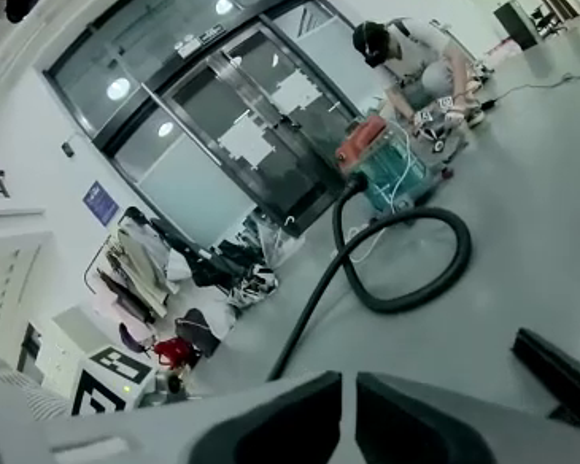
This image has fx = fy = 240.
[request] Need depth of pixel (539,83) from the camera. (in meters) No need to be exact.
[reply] It's 0.89 meters away.
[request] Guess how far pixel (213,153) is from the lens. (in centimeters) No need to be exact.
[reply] 290 centimeters or so.
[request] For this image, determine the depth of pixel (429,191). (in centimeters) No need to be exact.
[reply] The camera is 99 centimeters from pixel (429,191).
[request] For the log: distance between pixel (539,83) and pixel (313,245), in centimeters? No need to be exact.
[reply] Close to 204 centimeters.
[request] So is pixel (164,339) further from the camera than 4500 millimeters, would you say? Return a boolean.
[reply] False
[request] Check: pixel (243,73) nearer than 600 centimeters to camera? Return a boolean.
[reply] True
